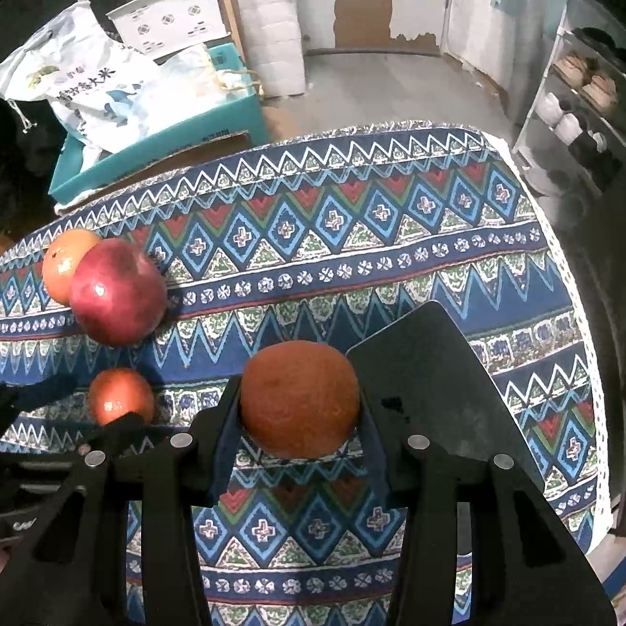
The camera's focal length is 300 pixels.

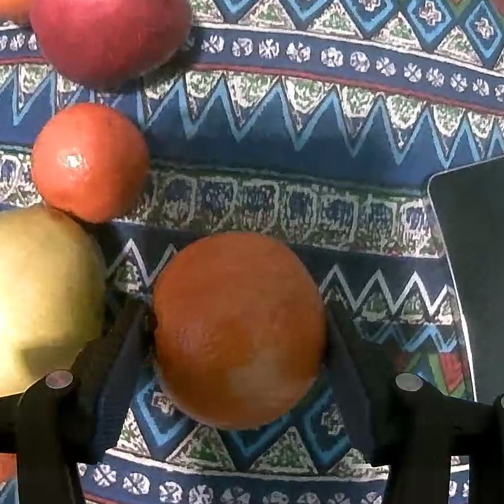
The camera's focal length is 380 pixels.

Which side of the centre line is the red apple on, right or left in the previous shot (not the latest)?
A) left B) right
A

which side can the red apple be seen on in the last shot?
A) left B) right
A

